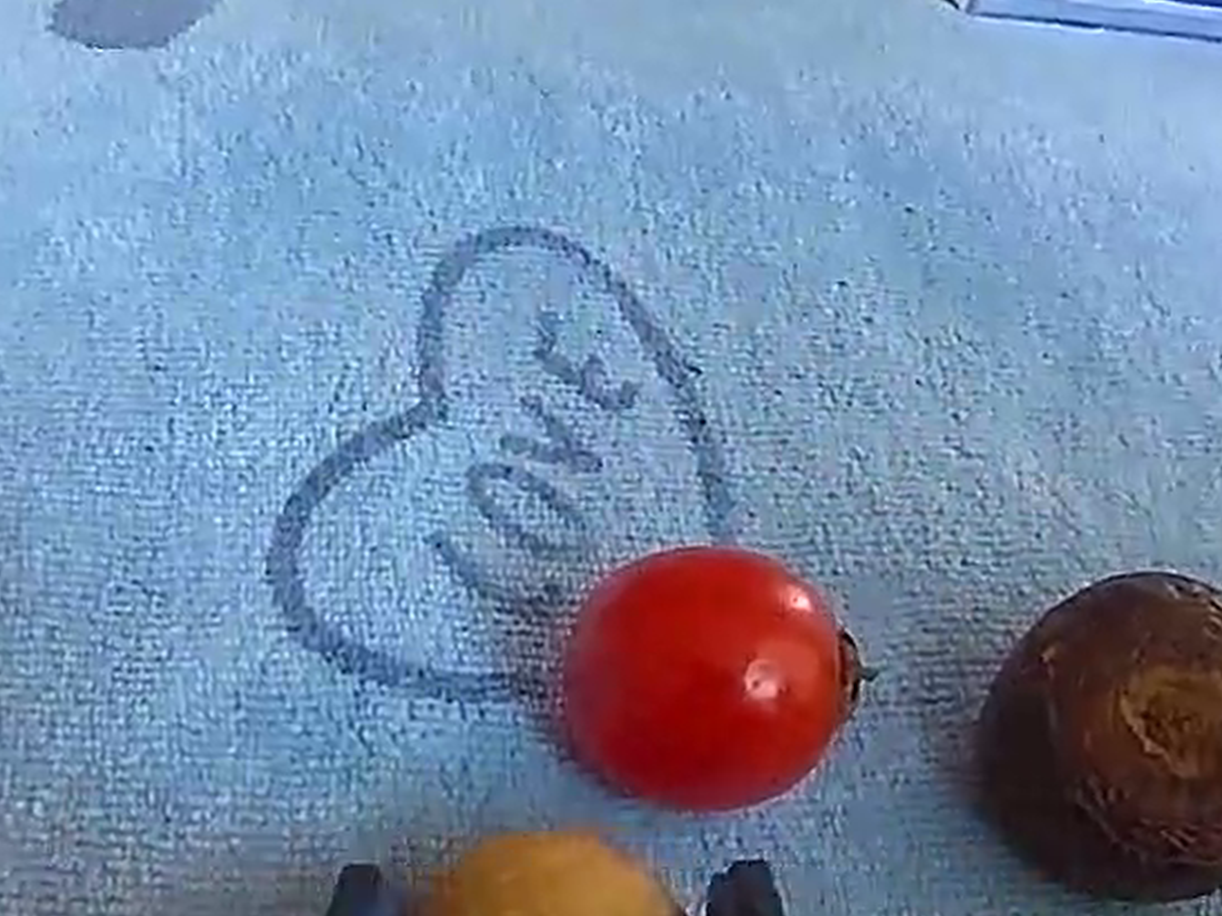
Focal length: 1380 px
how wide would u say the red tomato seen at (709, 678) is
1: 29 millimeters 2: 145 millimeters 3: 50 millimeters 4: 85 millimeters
1: 29 millimeters
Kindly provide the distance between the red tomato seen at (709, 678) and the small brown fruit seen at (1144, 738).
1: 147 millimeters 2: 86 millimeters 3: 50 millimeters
3: 50 millimeters
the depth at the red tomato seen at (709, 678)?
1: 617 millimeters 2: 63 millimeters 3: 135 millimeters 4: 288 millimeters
3: 135 millimeters
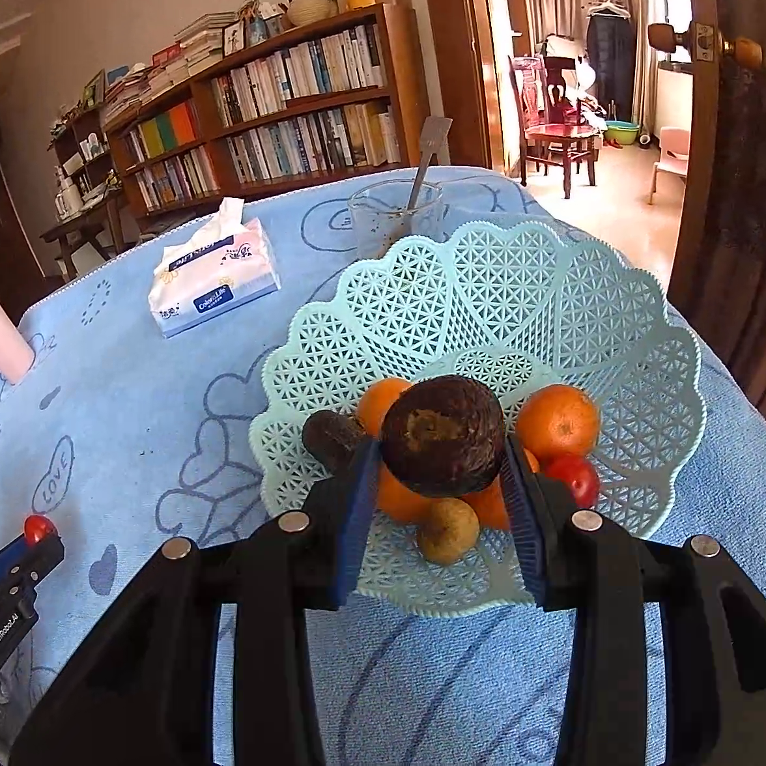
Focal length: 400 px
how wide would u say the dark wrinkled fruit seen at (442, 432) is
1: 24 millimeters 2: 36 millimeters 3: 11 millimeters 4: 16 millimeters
2: 36 millimeters
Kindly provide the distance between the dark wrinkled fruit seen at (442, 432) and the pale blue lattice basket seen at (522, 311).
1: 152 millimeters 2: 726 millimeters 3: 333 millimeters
1: 152 millimeters
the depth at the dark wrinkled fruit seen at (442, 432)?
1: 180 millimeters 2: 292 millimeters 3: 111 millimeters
3: 111 millimeters
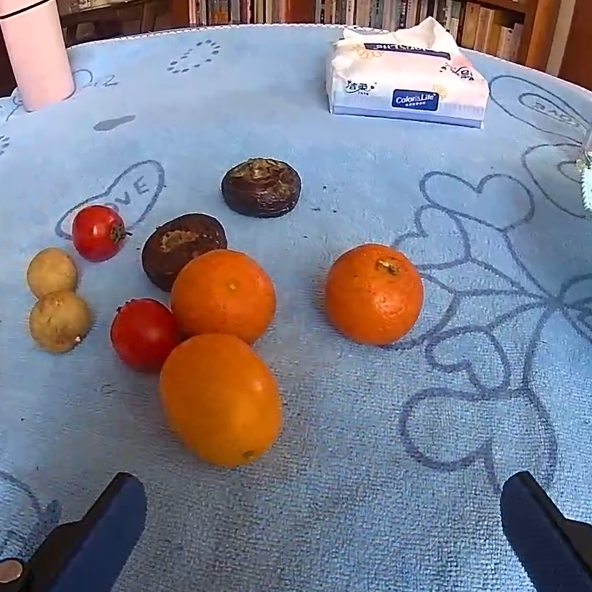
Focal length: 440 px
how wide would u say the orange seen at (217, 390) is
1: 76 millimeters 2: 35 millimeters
2: 35 millimeters
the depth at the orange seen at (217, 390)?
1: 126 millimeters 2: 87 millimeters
1: 126 millimeters
